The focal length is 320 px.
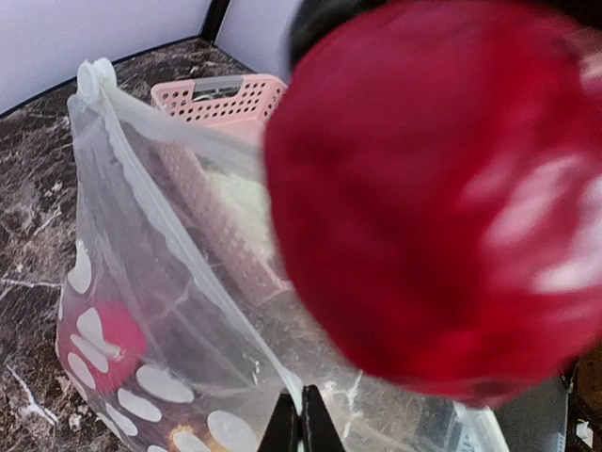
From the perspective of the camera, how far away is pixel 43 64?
1.132 ft

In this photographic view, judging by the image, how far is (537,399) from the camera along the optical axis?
0.46m

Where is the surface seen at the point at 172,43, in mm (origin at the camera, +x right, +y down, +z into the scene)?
(-247, -377, 559)

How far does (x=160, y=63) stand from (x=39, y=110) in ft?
0.79

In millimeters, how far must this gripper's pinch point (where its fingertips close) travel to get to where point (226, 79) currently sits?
417

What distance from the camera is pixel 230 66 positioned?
58.6cm

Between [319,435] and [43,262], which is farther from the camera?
[43,262]

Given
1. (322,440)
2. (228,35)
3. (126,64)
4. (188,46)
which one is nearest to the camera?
(322,440)

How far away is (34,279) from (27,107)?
0.27 metres

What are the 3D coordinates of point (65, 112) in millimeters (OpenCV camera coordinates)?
(-324, -164, 361)

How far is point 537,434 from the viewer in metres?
0.41

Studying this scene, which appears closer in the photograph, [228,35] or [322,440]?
[322,440]

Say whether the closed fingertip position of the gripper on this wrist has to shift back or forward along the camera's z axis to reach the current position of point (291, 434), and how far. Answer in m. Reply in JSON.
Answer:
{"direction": "back", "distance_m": 0.027}

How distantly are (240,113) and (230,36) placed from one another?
1.038 feet

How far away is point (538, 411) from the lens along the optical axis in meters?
0.44

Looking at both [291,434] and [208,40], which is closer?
[291,434]

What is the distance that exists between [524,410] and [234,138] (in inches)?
27.61

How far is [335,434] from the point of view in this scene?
6.4 centimetres

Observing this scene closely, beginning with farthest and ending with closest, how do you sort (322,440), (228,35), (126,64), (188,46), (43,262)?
(228,35) → (188,46) → (126,64) → (43,262) → (322,440)

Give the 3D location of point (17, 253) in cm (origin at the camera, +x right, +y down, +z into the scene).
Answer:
(-28.6, 2.7, 24.9)

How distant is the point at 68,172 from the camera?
323mm

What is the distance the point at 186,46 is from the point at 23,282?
0.54 meters

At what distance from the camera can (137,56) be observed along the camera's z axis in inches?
19.25

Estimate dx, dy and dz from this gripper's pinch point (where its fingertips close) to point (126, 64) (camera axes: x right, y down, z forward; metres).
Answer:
(-0.293, -0.339, 0.371)

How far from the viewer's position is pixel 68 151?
1.103 feet

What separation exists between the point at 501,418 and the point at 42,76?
36.41 inches
